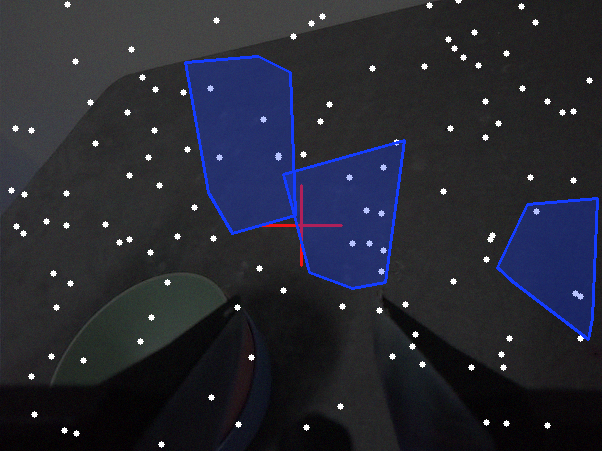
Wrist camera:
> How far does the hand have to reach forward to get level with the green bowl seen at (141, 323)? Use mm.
208
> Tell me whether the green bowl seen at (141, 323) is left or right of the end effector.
left
